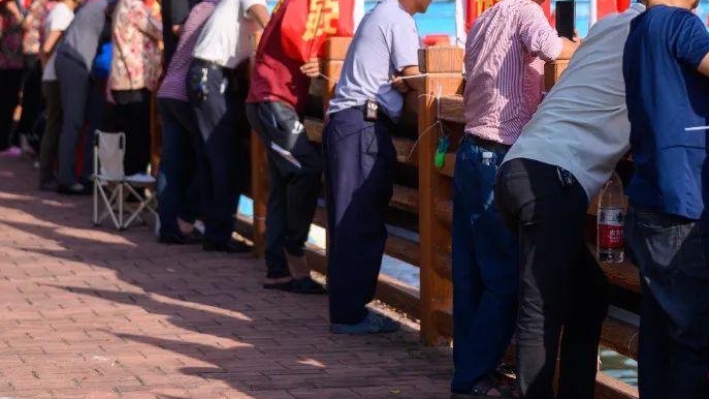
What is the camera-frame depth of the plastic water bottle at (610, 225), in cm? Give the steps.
Edges: (613, 177), (610, 263)
Physical size across the line of sight ≈ 30.7 cm
Size in the image = √((613 - 610)² + (263 - 177)²) = 86 px
Focal length ≈ 1620 px
Distance = focal length · physical size / size in the image = 1620 · 30.7 / 86 = 578.3 cm
